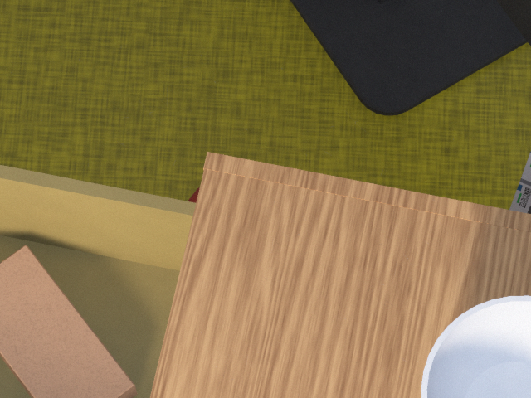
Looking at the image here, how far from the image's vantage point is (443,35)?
1.360 metres

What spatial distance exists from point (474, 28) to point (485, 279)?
42.1 cm

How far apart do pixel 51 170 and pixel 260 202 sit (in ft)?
1.216

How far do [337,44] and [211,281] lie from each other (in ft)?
1.376

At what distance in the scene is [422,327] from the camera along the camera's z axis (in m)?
0.970

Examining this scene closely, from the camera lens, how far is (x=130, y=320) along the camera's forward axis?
112.2 cm

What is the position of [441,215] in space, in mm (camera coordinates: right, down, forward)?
(98, 9, 993)

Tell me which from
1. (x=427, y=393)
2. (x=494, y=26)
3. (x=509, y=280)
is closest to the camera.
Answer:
(x=427, y=393)

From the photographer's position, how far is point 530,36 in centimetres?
120.5

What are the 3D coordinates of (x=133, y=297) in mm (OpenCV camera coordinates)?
(-83, 62, 1127)

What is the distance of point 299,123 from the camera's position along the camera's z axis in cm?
134.4

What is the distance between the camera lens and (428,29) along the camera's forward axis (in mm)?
1362

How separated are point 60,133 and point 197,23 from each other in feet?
0.446

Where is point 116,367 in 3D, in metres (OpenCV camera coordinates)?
(-0.090, 0.102, 1.086)

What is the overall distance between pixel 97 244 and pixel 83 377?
0.087 meters

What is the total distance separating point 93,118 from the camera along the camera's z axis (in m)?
1.346

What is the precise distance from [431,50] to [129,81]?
0.750 feet

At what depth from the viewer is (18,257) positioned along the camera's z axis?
1111 millimetres

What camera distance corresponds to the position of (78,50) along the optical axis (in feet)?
4.482

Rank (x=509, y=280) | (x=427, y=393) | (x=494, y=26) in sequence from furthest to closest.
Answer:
(x=494, y=26)
(x=509, y=280)
(x=427, y=393)

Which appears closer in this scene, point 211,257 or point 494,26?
point 211,257

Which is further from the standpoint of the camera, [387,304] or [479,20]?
[479,20]

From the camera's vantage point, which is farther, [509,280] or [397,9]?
[397,9]
